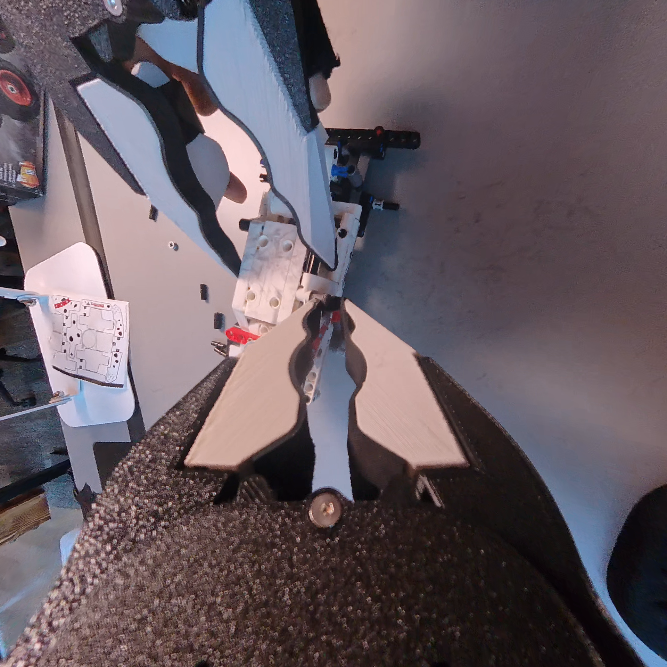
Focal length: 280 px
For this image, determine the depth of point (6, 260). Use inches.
Maybe 63.3 in.
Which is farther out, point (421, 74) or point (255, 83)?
Point (421, 74), it's more distant.
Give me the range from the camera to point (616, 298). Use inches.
Around 6.8 in.
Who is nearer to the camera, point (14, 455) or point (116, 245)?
Going with point (116, 245).
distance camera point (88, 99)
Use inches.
It's about 4.2 in away.
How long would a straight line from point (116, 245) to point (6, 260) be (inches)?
Straight line: 82.8 in.
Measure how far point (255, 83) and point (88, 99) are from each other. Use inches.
2.7 in or so.
